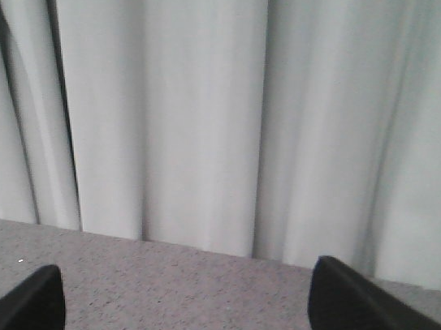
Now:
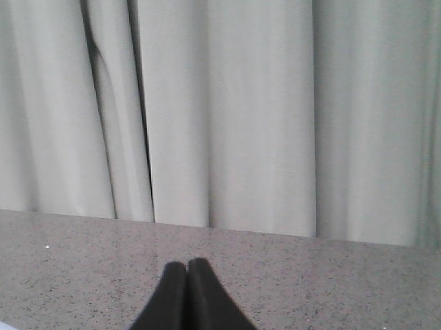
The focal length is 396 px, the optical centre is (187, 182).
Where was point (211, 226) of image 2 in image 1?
[144, 238]
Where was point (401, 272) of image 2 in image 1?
hidden
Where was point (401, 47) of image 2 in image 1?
[358, 66]
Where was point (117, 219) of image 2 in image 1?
[39, 225]
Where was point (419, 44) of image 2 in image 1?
[378, 63]
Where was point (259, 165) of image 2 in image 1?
[197, 178]
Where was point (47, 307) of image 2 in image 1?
out of view
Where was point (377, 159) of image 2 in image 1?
[320, 183]
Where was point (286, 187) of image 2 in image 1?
[224, 204]
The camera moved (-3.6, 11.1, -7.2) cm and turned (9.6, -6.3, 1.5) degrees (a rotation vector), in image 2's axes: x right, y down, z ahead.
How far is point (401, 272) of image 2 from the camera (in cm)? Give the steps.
Same point in image 1: hidden, so can't triangulate
Estimated depth ≈ 50.6 cm
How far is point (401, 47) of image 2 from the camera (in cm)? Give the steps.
Same point in image 1: (358, 66)
Lens distortion: small
Corrected for the turn = (358, 66) rotated by (-9.6, 6.3, -1.5) degrees = (403, 126)
Shift in y = 126 - 47 = 79 px
Pixels from centre = 126 - 182 = -56 px
Depth = (focal length × move down - pixels from centre × move ahead) / shift = (396 × 11.1 - (-56) × (-7.2)) / 79 = (4395.6 - 403.2) / 79 = 3992.4 / 79 = 50.5 cm
